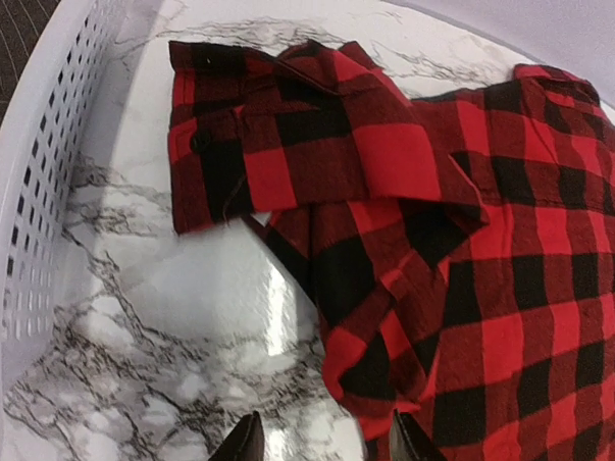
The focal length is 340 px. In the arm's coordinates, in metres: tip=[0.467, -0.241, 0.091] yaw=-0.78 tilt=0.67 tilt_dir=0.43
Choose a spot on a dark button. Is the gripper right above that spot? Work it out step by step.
Dark button: at (200, 140)
Going straight down, the gripper lands at: (284, 382)
Gap right in the image: about -0.047 m
Gap up in the image: about 0.122 m
Image right, in the arm's axes = (cos(yaw), sin(yaw)) = (cos(-0.78), sin(-0.78)) = (0.711, -0.703)
Image up, in the arm's axes = (-sin(yaw), cos(yaw)) = (0.703, 0.711)
Move = gap right * image right + gap up * image up = -0.047 * (0.711, -0.703) + 0.122 * (0.703, 0.711) = (0.052, 0.120) m
New position = tip + move = (0.467, -0.241) + (0.052, 0.120) = (0.519, -0.121) m
Distance to move = sqrt(0.052^2 + 0.120^2) = 0.131 m
Lined up (within 0.02 m)? 0.131 >= 0.02, so no
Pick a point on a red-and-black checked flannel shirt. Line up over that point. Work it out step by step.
Red-and-black checked flannel shirt: at (458, 229)
Going straight down, the gripper lands at: (284, 382)
Gap right in the image: about 0.104 m
Gap up in the image: about 0.084 m
Image right, in the arm's axes = (cos(yaw), sin(yaw)) = (cos(-0.78), sin(-0.78)) = (0.711, -0.703)
Image up, in the arm's axes = (-sin(yaw), cos(yaw)) = (0.703, 0.711)
Move = gap right * image right + gap up * image up = 0.104 * (0.711, -0.703) + 0.084 * (0.703, 0.711) = (0.133, -0.013) m
New position = tip + move = (0.467, -0.241) + (0.133, -0.013) = (0.600, -0.254) m
Distance to move = sqrt(0.133^2 + (-0.013)^2) = 0.134 m
Already lined up (within 0.02 m)? 0.134 >= 0.02, so no
